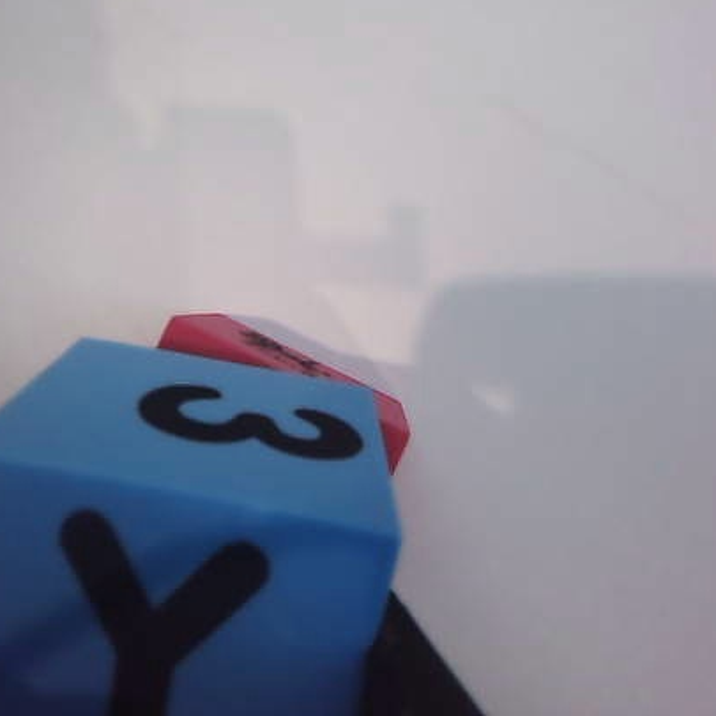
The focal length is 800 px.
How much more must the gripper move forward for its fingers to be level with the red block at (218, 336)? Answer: approx. 8.0 centimeters
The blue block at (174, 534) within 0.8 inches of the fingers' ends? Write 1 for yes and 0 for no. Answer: 1
